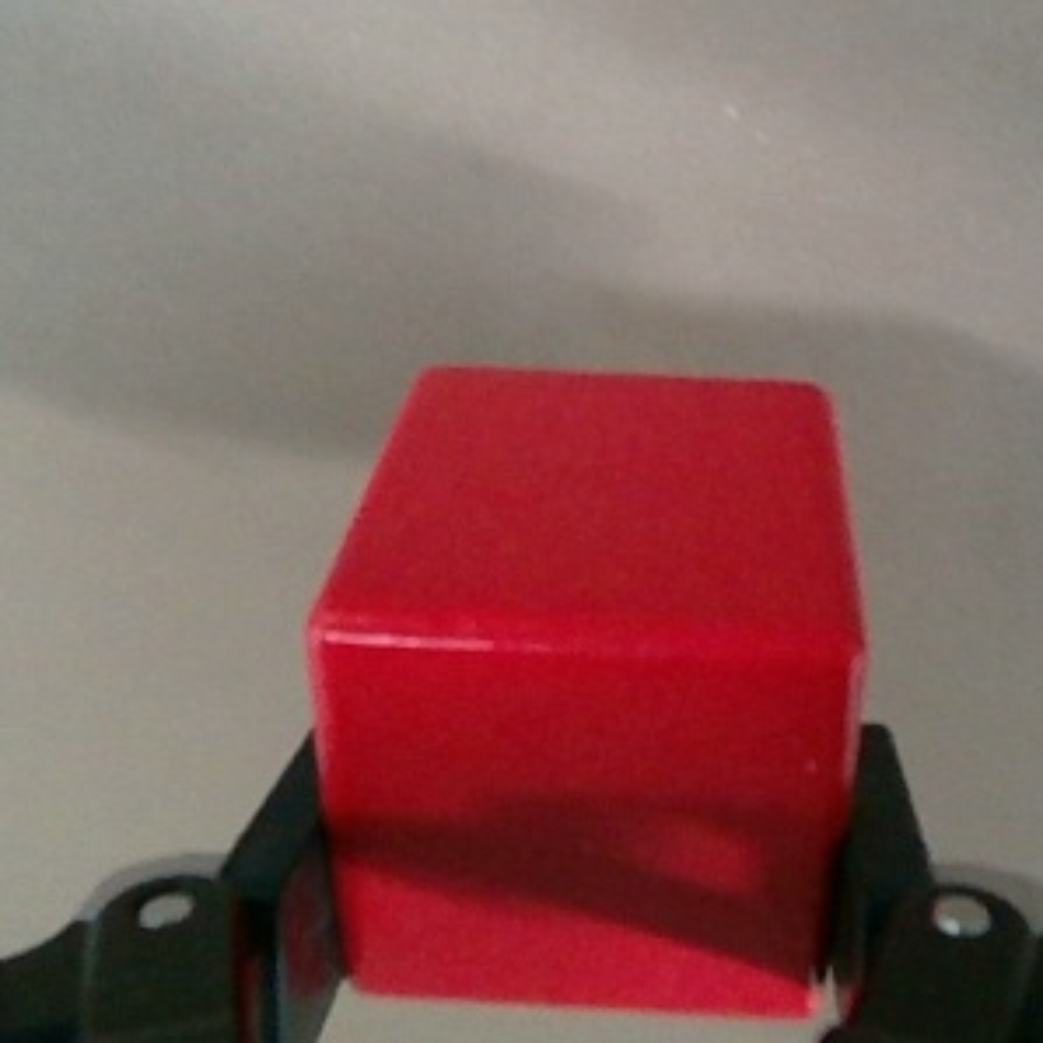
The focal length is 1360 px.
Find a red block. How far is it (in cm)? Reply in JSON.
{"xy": [589, 638], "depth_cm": 12.0}
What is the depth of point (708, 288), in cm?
21.2
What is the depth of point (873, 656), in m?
0.240
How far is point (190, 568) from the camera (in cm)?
24.2
